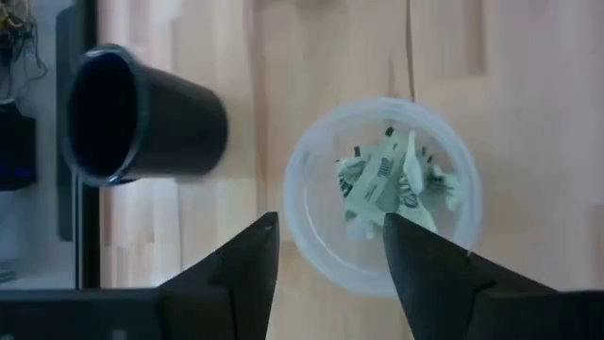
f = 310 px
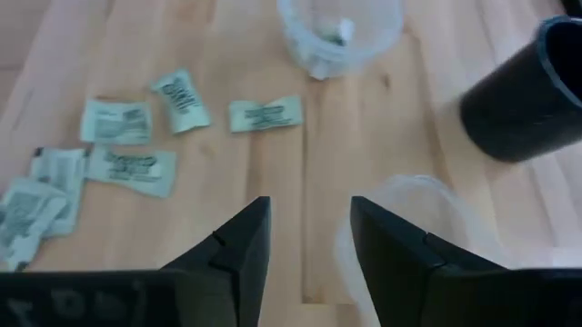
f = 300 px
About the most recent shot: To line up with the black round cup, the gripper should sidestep right.
